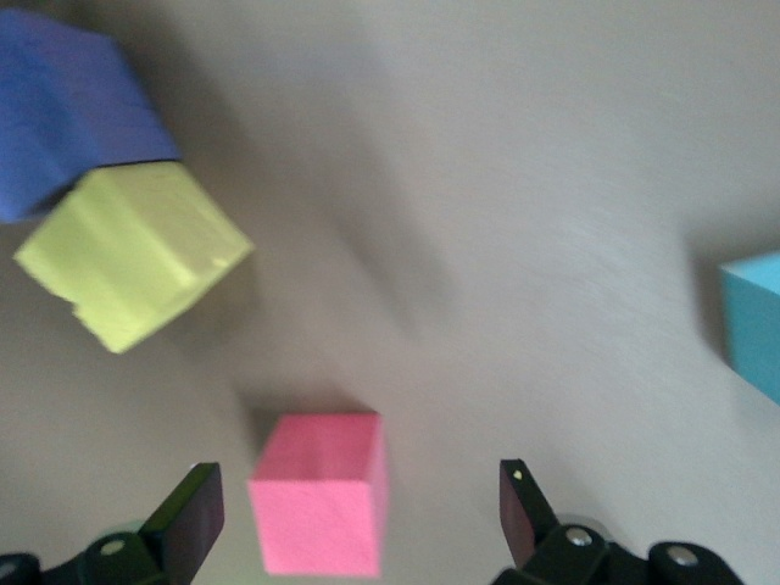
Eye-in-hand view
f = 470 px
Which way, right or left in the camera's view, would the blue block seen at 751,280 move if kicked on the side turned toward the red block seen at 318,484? Right.
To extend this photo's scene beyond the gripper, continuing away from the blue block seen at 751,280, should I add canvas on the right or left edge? Left.
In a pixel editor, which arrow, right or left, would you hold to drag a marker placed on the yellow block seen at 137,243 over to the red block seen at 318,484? Right.
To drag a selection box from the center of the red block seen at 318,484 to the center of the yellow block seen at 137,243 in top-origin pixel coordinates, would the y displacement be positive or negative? Negative.
